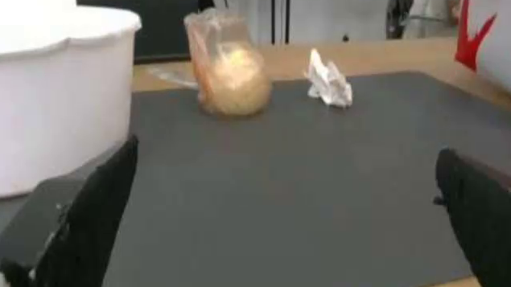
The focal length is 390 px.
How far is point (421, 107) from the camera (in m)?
0.49
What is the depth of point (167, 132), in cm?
42.3
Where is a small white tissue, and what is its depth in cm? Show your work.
Pixel: (329, 86)
Edge pixels: (307, 70), (351, 92)
Size in the image = sqrt((351 - 307)^2 + (92 - 70)^2) = 49 px
Actual size: about 5.9 cm
Distance from the camera = focal length * actual size / size in the image = 390 * 5.9 / 49 = 47.0 cm
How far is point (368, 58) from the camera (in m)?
0.74
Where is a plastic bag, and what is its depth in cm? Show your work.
Pixel: (230, 72)
Edge pixels: (193, 68), (261, 55)
Size in the image = sqrt((261 - 193)^2 + (68 - 55)^2) = 69 px
Actual size: about 8.1 cm
Distance from the camera = focal length * actual size / size in the image = 390 * 8.1 / 69 = 45.8 cm
